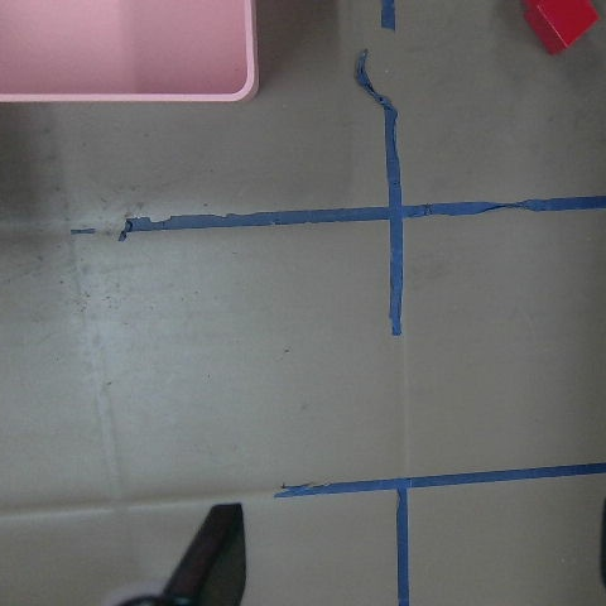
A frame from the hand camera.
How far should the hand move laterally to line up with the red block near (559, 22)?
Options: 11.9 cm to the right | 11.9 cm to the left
11.9 cm to the right
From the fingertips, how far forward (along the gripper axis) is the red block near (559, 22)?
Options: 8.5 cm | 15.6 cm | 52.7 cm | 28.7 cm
28.7 cm
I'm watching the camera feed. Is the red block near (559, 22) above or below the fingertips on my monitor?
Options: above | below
above
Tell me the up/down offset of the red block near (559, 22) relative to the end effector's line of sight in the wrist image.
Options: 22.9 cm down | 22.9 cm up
22.9 cm up
